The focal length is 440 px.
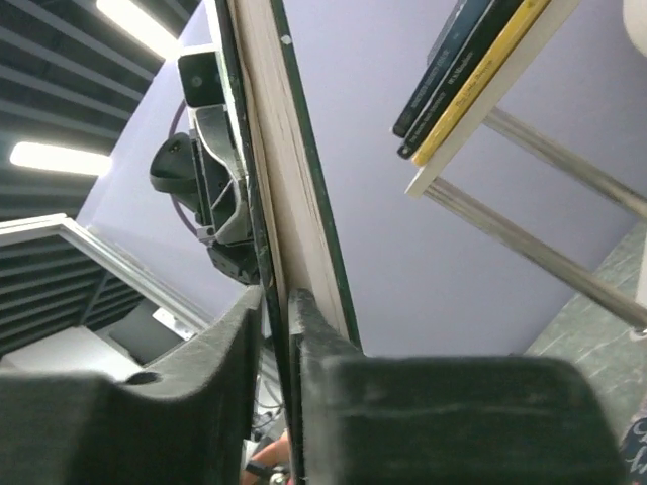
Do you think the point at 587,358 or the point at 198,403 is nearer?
the point at 198,403

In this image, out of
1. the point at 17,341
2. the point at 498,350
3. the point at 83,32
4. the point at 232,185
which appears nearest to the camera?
the point at 232,185

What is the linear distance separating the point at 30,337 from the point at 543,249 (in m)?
3.811

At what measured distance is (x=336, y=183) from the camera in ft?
2.743

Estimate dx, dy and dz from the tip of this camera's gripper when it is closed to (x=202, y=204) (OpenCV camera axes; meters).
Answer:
(-0.084, -0.049, 0.205)

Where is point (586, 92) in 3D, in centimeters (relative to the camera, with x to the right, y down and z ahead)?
(43.3, -24.8, 74.6)

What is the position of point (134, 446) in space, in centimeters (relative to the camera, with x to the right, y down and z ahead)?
(-1.9, 2.0, 4.2)

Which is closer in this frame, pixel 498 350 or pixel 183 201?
pixel 183 201

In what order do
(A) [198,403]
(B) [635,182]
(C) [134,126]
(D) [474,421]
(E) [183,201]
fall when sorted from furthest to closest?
1. (C) [134,126]
2. (B) [635,182]
3. (E) [183,201]
4. (A) [198,403]
5. (D) [474,421]

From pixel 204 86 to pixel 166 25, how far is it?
2.685 metres

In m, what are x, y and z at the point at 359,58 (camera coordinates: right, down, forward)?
(0.063, -0.335, 0.797)

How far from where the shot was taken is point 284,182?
14.5 cm

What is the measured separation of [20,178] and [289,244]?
274.6 cm

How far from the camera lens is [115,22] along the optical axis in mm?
2230

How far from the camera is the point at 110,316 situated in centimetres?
397.7

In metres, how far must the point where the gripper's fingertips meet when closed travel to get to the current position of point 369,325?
0.743

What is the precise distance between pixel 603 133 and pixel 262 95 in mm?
784

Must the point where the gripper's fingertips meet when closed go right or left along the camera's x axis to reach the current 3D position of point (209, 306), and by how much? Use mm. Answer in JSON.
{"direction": "left", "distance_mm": 229}

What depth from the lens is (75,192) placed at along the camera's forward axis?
278.8cm

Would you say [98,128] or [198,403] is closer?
[198,403]

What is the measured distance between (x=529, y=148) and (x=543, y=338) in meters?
0.379

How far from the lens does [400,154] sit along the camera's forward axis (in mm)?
454

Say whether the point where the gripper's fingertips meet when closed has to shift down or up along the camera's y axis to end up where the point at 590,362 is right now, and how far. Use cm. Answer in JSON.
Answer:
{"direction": "down", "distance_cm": 14.8}

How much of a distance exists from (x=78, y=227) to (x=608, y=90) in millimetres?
1044

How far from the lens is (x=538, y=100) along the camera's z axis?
0.760 m

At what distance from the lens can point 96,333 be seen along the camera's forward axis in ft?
12.767

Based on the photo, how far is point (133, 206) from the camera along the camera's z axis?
92.5cm
